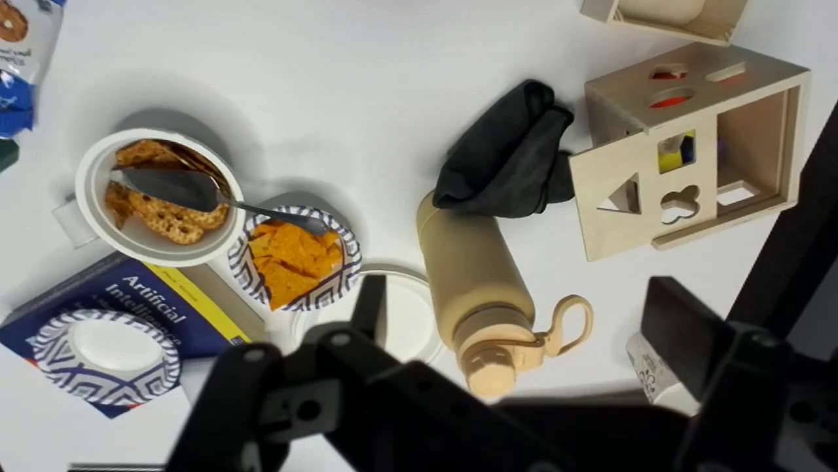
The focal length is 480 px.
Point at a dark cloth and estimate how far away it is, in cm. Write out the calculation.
Pixel: (505, 176)
Endpoints: (503, 96), (503, 217)
Size in pixels = 217 - 96 = 121 px
Actual size ≈ 12.9 cm
Depth = focal length · actual size / size in pixels = 480 · 12.9 / 121 = 51.2 cm
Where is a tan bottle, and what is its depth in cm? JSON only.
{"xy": [484, 307], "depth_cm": 40.2}
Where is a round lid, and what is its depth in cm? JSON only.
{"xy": [411, 341], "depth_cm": 70.0}
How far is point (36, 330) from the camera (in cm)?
56.0
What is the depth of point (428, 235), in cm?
52.4
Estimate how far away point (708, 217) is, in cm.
47.9
